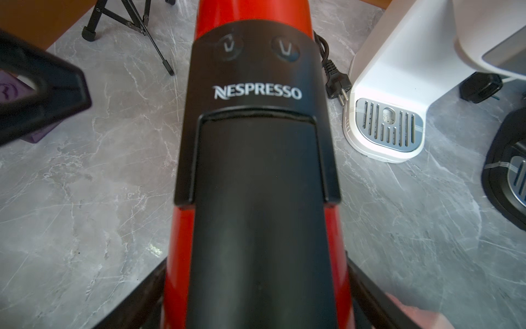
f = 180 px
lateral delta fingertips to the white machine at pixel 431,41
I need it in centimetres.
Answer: 20.2 to the right
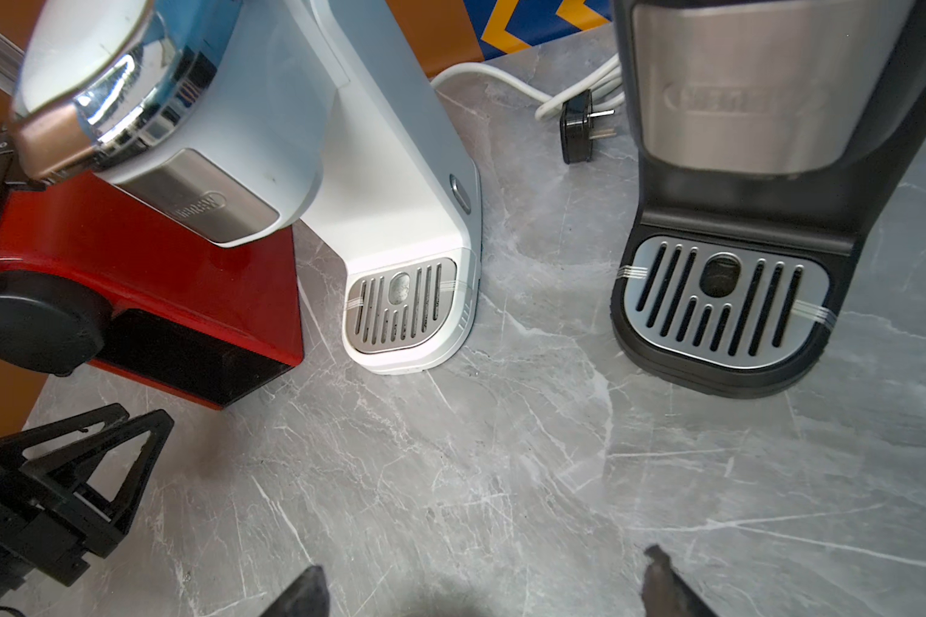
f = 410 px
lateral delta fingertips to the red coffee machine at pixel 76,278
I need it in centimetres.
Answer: 24.7 to the left
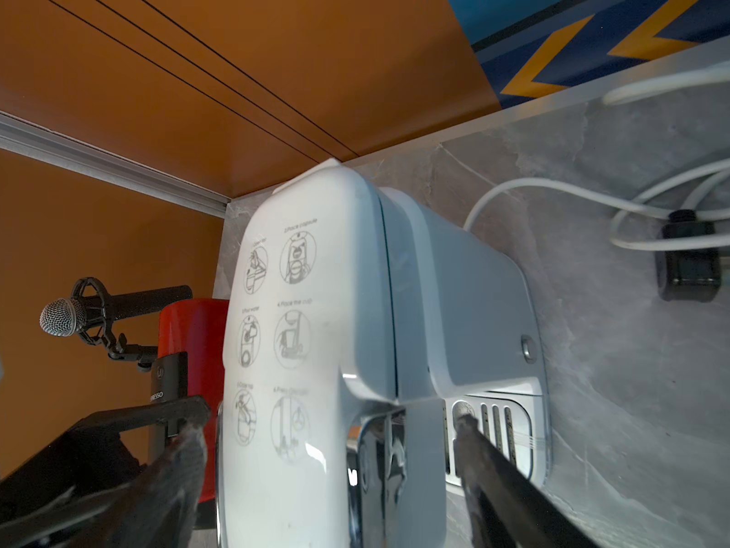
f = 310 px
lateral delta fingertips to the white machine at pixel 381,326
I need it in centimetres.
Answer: 1.8 to the right
